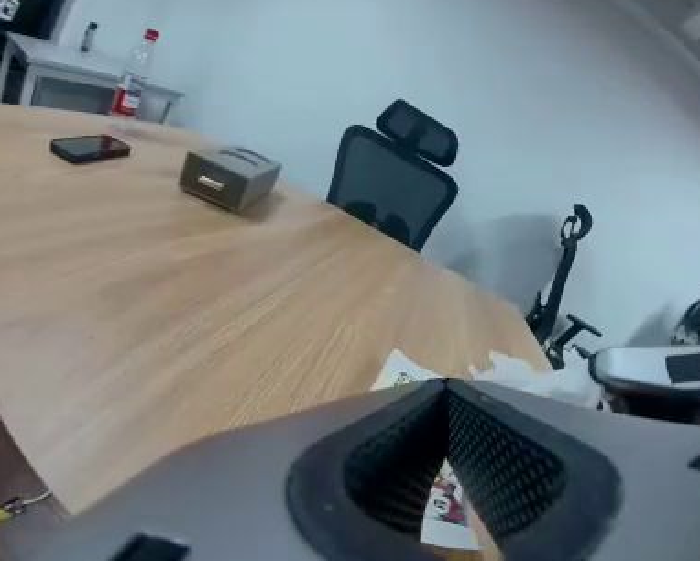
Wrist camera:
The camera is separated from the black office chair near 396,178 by 104.8 cm.
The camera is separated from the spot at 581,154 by 108.9 cm.
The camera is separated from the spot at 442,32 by 112.1 cm.
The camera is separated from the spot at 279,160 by 163.0 cm.
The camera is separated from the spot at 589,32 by 80.5 cm.
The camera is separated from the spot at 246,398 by 21.5 cm.
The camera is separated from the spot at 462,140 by 129.3 cm.
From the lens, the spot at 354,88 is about 137.8 cm away.
